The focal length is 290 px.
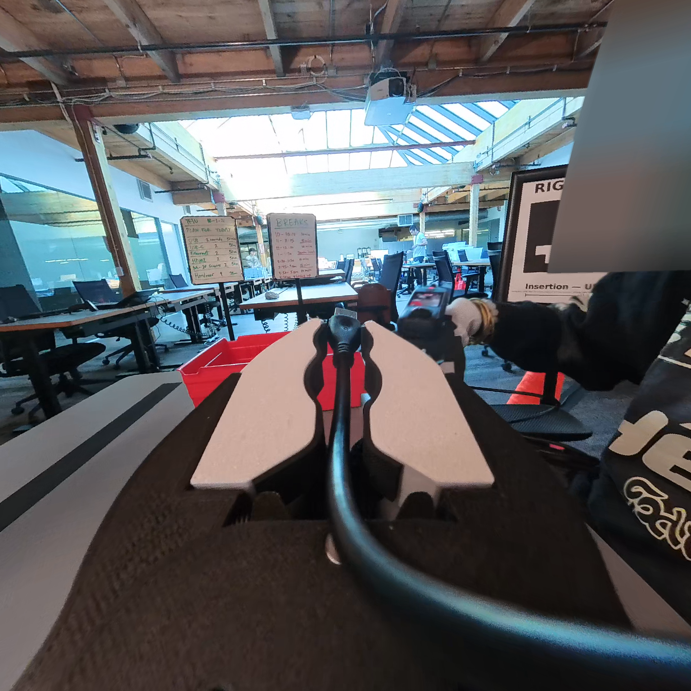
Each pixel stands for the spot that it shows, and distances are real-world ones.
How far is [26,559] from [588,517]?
0.55 meters

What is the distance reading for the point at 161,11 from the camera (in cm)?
284.5

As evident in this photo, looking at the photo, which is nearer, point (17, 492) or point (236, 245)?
point (17, 492)

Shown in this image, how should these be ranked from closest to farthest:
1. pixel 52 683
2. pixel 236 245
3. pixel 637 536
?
pixel 52 683 < pixel 637 536 < pixel 236 245

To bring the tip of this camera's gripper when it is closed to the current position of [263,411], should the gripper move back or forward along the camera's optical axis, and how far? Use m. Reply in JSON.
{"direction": "back", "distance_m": 0.063}

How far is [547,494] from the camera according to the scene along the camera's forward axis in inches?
2.38

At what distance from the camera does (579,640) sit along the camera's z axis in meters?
0.04

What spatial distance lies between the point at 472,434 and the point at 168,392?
0.70 m

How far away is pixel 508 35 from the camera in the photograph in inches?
134.70

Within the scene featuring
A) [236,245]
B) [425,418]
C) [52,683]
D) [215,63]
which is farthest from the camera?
[215,63]

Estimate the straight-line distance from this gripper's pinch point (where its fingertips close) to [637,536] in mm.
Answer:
335

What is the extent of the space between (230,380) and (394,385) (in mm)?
51

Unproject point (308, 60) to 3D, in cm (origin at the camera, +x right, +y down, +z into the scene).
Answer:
(-44.2, -340.9, 347.0)

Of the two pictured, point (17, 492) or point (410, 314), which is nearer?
point (410, 314)

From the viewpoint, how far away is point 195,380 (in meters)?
0.44

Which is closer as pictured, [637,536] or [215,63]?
[637,536]

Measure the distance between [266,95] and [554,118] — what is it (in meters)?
4.37

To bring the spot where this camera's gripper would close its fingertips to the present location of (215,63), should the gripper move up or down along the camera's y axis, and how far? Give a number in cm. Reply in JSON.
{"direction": "up", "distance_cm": 334.4}

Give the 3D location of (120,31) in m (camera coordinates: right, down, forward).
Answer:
(-2.342, -3.268, 3.021)

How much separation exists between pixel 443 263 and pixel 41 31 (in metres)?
4.84

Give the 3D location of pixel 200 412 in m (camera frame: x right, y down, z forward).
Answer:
(-0.040, 0.019, 0.080)

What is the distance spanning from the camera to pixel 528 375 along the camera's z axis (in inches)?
54.57

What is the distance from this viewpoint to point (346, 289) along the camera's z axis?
86.49 inches

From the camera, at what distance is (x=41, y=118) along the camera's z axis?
348.2 cm

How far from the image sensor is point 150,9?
281.1cm

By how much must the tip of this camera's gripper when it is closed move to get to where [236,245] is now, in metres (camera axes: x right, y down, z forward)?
(-0.556, -0.497, 1.333)

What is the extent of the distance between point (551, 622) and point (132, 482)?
79 millimetres
